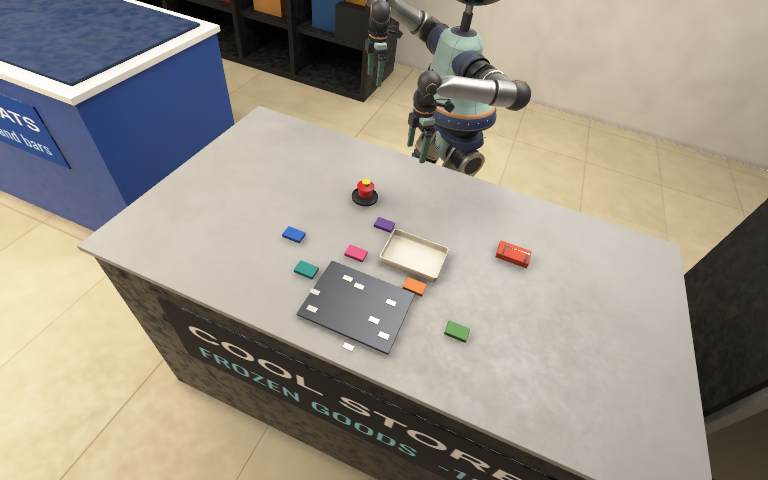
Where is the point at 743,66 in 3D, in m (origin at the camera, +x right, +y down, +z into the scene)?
(2.796, -1.349, 3.130)

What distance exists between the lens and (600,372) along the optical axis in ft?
3.384

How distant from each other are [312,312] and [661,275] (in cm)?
109.6

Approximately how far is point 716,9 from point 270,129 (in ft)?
11.334

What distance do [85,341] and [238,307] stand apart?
1.381m

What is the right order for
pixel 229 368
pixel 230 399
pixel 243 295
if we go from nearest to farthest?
pixel 243 295
pixel 229 368
pixel 230 399

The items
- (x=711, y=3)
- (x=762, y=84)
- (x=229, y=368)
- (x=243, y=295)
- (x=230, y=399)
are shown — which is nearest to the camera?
(x=243, y=295)

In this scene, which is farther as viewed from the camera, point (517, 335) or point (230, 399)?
point (230, 399)

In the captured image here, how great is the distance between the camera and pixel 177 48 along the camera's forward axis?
74.95 inches

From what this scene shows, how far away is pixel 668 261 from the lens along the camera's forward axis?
1.324 meters

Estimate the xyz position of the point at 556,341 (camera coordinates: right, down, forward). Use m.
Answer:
(0.463, 0.272, 1.079)

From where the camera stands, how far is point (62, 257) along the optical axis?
220.7 cm

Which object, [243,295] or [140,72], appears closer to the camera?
[243,295]

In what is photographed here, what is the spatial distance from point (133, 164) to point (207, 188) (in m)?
0.870

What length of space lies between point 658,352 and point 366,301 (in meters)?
0.802

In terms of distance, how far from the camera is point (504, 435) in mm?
904

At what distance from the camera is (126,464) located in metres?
1.597

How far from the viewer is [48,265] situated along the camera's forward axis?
2.165m

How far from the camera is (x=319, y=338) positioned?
101.5 centimetres

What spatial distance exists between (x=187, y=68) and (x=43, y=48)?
56.0 centimetres

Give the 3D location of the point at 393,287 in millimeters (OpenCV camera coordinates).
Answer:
(27, 133, 1127)

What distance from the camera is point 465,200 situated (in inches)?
56.07

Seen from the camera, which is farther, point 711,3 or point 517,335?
point 711,3
